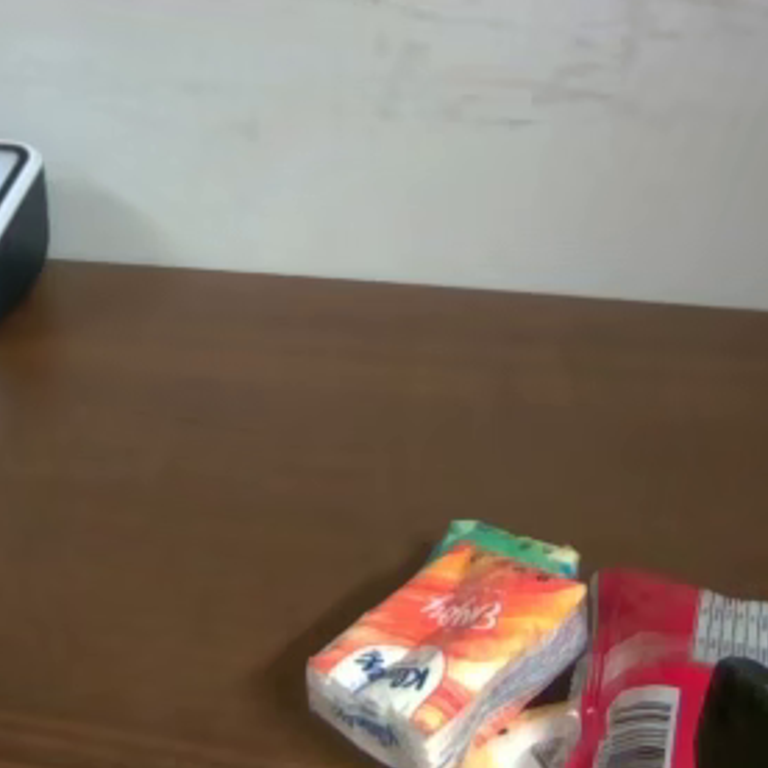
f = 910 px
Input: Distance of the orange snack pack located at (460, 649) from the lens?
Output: About 26.0 cm.
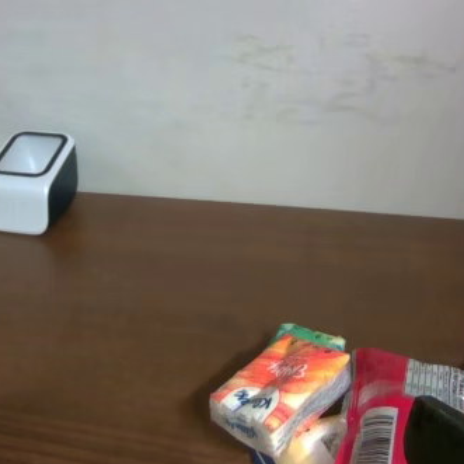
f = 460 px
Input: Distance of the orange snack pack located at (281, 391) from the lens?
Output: About 25.7 cm.
